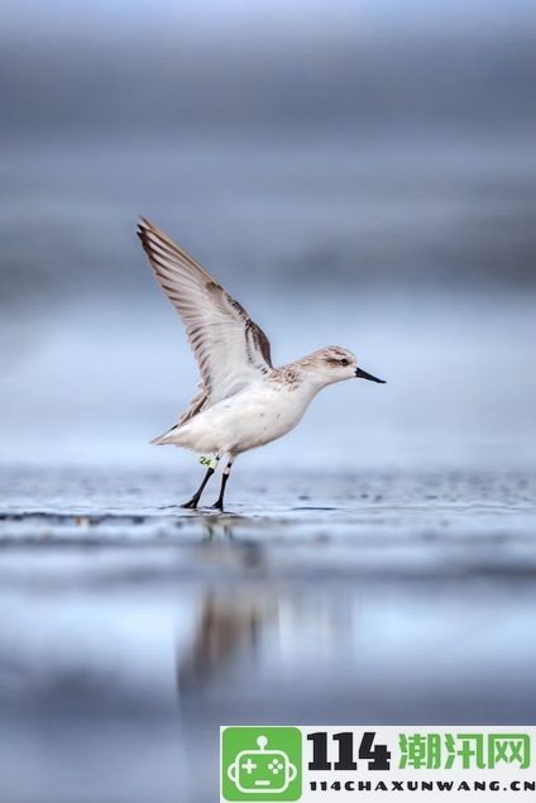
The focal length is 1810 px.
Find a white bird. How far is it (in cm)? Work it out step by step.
Location: (234, 367)
Edge pixels: (143, 218), (272, 438)
Span in the image = sqrt((272 - 143)^2 + (438 - 218)^2) = 255 px
Physical span: about 15.7 cm
Depth = focal length * physical span / span in the image = 1810 * 15.7 / 255 = 111.4 cm
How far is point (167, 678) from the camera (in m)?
0.71
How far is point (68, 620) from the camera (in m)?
0.77
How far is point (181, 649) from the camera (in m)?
0.74
